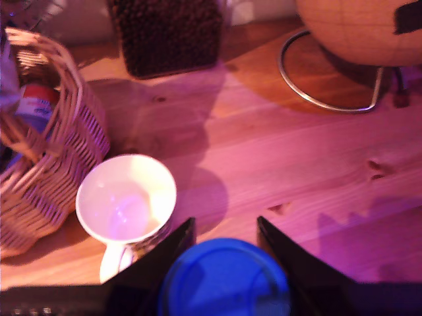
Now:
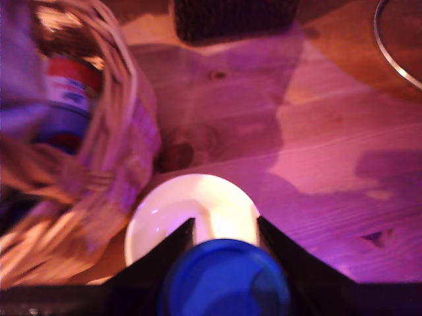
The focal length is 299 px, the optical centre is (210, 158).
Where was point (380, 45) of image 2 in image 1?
[283, 74]
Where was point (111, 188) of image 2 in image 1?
[64, 159]
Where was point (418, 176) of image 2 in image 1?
[310, 164]
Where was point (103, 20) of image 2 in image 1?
[61, 55]
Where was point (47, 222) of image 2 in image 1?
[18, 174]
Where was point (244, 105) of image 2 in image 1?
[179, 119]
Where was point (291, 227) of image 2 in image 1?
[213, 204]
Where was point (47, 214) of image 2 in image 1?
[18, 169]
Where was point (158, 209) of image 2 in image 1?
[103, 184]
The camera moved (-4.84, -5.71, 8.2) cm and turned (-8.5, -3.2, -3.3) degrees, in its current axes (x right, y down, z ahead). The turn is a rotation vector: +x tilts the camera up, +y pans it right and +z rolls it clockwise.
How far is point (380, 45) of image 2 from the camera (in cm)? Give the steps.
Same point in image 1: (283, 74)
Lens distortion: small
With the camera's turn undone = (283, 74) rotated by (8.5, 3.2, 3.3) degrees = (312, 27)
Shift in x = 312 - 380 = -68 px
Pixels from centre = 312 - 210 = 102 px
Depth = (focal length × move right - pixels from centre × move ahead) / shift = (299 × (-4.84) - 102 × 8.2) / (-68) = (-1447.16 - 836.4) / (-68) = -2283.56 / (-68) = 33.6 cm
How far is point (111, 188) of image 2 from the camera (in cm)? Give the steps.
Same point in image 1: (64, 159)
Lens distortion: small
With the camera's turn undone = (64, 159) rotated by (8.5, 3.2, 3.3) degrees = (84, 107)
Shift in y = 107 - 188 = -81 px
Pixels from centre = 107 - 158 = -51 px
Depth = (focal length × move down - pixels from centre × move ahead) / shift = (299 × (-5.71) - (-51) × 8.2) / (-81) = (-1707.29 - (-418.2)) / (-81) = -1289.09 / (-81) = 15.9 cm
